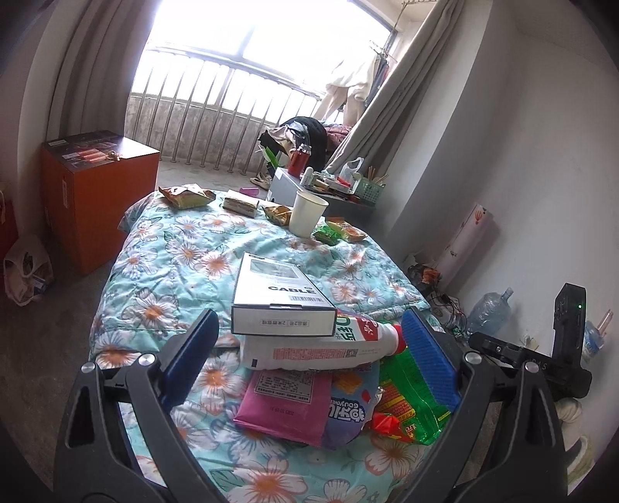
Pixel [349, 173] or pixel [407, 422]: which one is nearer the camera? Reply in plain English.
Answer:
Pixel [407, 422] is the nearer one.
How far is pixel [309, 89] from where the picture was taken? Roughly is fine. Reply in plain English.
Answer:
2.0 m.
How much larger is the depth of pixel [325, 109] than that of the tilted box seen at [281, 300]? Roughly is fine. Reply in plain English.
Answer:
Depth difference is 1.9 m.
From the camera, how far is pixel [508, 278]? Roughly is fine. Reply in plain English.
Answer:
It's about 1.3 m away.
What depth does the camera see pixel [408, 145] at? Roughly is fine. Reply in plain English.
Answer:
Looks like 1.4 m.
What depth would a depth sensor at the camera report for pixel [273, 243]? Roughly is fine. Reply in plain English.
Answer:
Depth: 0.4 m.
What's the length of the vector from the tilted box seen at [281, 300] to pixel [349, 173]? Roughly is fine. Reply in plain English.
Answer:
~1.4 m
